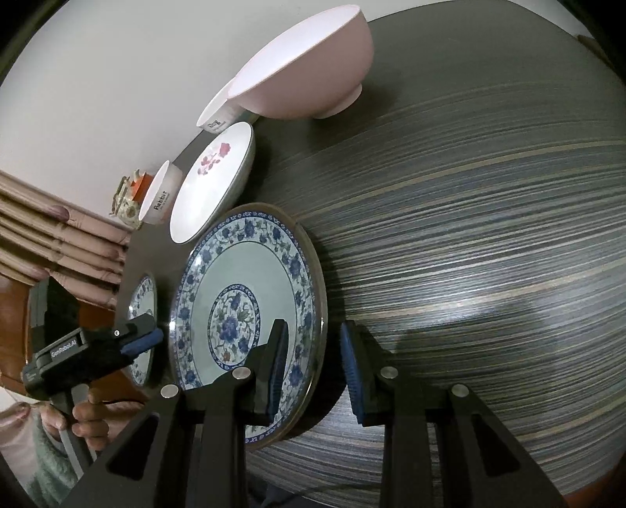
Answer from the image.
### Please tell me the depth of the spot at pixel column 277, row 334 as seen from the camera. [cm] Return JSON.
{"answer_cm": 10.6}

### What's nearer the camera in this picture, the spot at pixel column 498, row 334 or the spot at pixel column 475, row 184? Return JSON.
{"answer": "spot at pixel column 498, row 334"}

### In this picture, how far from the camera is the spot at pixel column 499, row 141? [cm] Return JSON.
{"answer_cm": 10.8}

### Find the depth of the spot at pixel column 338, row 274. [cm] Return JSON.
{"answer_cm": 15.1}

### Please estimate how far the spot at pixel column 499, row 141 lies from the spot at pixel column 277, row 334. [cm] Return JSON.
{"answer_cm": 17.8}

### Depth estimate for the spot at pixel column 350, row 282, please. [cm] Return JSON.
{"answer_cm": 14.5}

### Compute the depth of the spot at pixel column 112, row 283 in camera coordinates. [cm] Return JSON.
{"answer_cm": 86.6}

